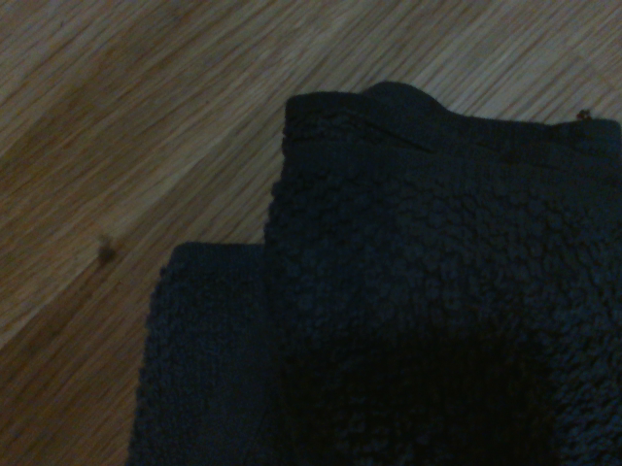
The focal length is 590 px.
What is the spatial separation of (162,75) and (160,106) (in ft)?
0.04

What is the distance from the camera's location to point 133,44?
24.7 cm

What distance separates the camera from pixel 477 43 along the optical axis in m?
0.23

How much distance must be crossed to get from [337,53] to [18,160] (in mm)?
140

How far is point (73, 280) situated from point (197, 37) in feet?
0.37

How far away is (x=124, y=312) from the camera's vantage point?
0.779 ft

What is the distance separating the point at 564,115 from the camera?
0.22 meters

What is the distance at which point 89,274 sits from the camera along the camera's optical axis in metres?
0.24

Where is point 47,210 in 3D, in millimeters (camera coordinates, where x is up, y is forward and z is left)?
(7, 246, 109)

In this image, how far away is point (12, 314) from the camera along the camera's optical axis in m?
0.24

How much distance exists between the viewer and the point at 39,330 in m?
0.24

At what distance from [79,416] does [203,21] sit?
0.17m

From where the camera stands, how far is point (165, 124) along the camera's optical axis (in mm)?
242

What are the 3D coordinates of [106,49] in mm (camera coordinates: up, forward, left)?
(74, 248, 86)

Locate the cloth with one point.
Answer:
(407, 291)
